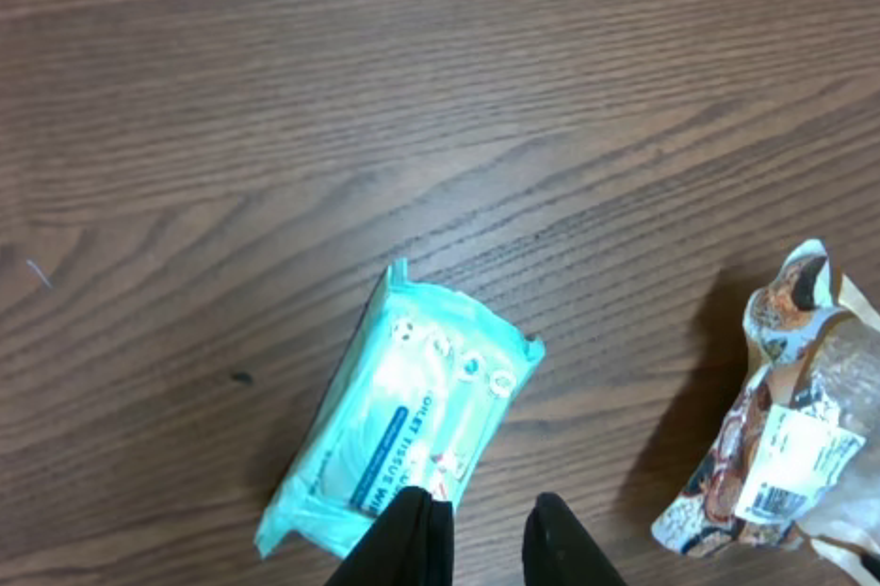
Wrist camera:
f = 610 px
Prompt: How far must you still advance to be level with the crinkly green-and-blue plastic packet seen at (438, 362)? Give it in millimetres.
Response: Something like 144 mm.

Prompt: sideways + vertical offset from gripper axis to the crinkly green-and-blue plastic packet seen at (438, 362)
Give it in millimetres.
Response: Go 17 mm left and 60 mm down.

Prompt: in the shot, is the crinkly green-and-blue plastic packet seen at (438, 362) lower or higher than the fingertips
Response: In the shot, the crinkly green-and-blue plastic packet seen at (438, 362) appears higher than the fingertips.

